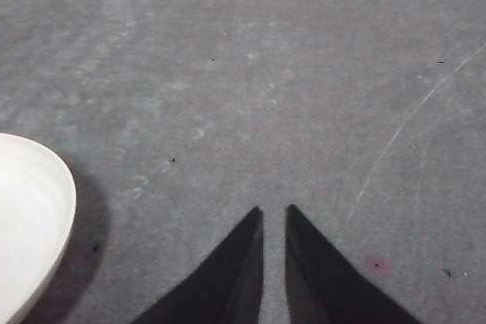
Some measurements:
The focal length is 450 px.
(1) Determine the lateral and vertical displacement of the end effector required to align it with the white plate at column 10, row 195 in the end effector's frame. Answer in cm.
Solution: 16.9 centimeters to the left, 8.4 centimeters down.
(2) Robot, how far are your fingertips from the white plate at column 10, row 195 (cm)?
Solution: 24.2 centimeters.
